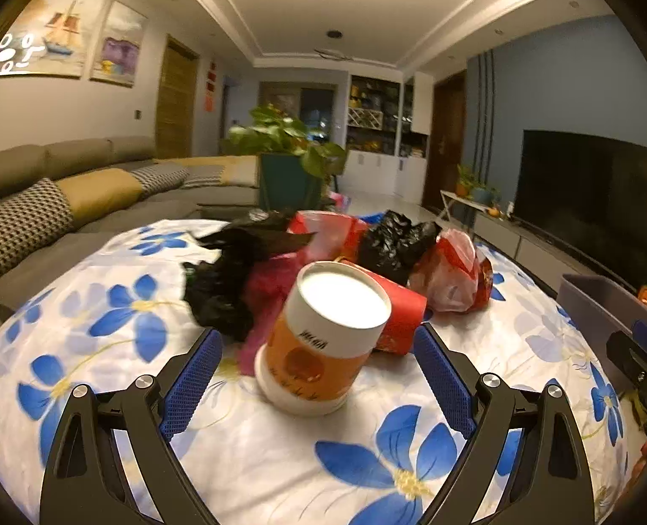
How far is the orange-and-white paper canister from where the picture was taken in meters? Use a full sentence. The z-distance from the camera to the orange-and-white paper canister is 0.12 m.
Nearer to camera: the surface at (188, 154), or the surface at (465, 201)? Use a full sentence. Between the surface at (465, 201) and the surface at (188, 154), the nearer to the camera turns out to be the surface at (465, 201).
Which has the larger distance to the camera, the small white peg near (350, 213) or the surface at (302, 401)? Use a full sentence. There isn't a small white peg in this view.
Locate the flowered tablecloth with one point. (278, 451)
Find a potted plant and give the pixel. (287, 168)
